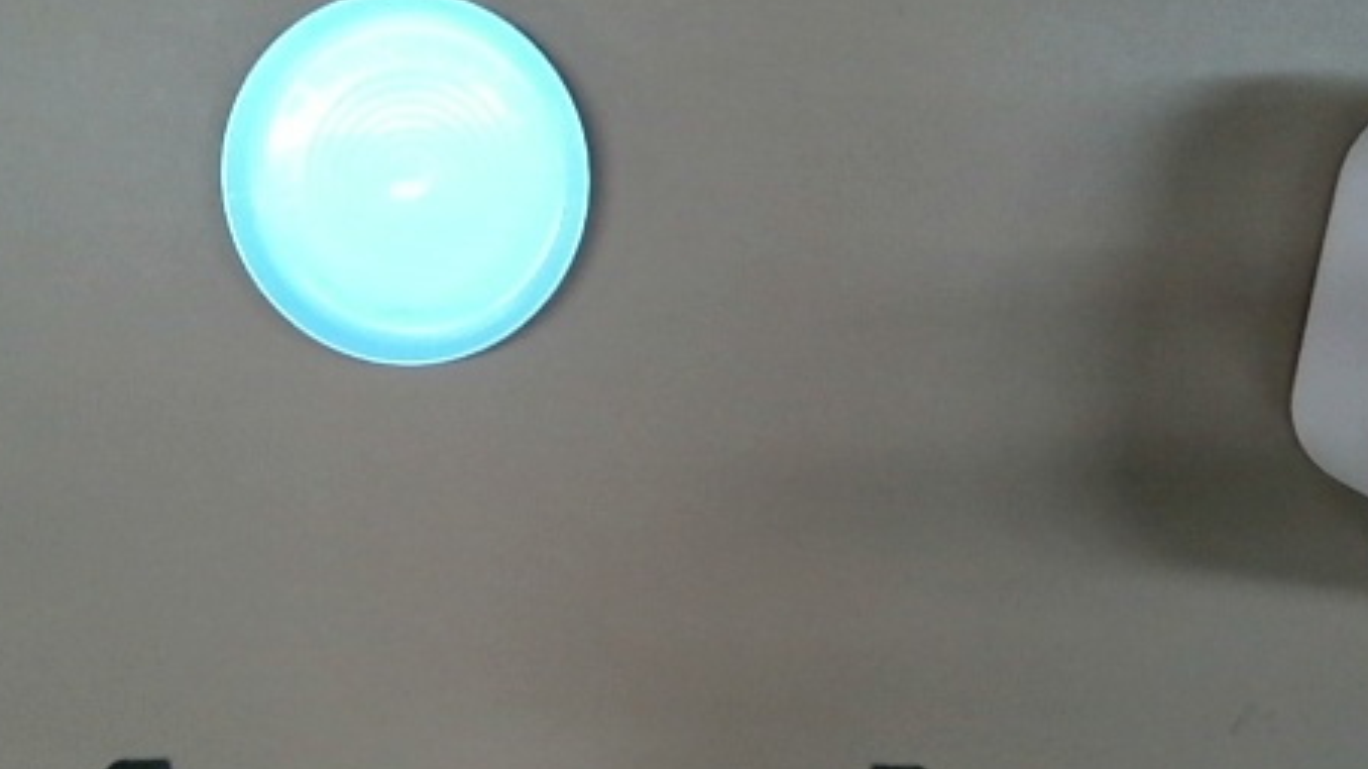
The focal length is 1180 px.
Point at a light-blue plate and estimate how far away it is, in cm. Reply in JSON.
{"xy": [407, 165], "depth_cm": 58.9}
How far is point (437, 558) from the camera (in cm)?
63.5
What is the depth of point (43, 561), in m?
0.645
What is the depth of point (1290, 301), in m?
0.592
